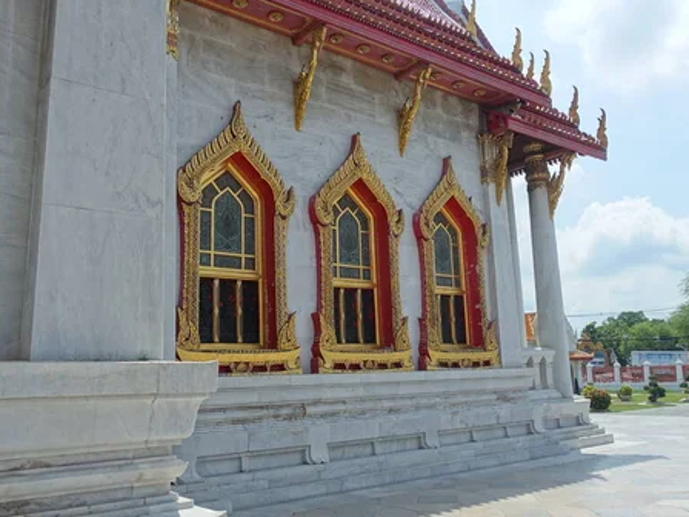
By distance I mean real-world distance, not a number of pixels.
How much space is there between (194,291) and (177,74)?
2.36m

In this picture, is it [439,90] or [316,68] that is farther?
[439,90]

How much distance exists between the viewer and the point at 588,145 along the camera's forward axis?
36.9 feet

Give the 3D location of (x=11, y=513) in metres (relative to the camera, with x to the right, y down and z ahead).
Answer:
(-1.21, 0.93, 2.34)

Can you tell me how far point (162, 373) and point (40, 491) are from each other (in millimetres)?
604

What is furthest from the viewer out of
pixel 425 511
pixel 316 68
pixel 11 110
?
pixel 316 68

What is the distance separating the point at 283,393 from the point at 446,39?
16.9 feet

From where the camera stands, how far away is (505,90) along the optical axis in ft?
31.1

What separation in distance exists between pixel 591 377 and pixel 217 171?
3737 cm

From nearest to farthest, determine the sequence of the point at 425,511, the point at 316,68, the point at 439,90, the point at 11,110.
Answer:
1. the point at 11,110
2. the point at 425,511
3. the point at 316,68
4. the point at 439,90

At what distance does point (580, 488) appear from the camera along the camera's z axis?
23.3ft

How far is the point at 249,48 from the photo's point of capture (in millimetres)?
7590

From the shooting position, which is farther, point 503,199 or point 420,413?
point 503,199

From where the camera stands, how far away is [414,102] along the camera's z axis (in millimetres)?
8781

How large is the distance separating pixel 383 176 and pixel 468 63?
1.98 m

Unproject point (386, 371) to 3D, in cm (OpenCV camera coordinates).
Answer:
(52, 140, 795)

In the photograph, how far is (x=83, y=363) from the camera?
2.48 metres

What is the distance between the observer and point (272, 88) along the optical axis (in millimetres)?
7734

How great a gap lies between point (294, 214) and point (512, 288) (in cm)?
411

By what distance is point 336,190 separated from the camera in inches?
316

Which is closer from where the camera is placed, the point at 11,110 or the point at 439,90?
the point at 11,110

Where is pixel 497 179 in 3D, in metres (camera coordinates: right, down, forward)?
(2.42, -1.25, 10.16)

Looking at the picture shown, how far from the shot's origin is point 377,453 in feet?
25.1
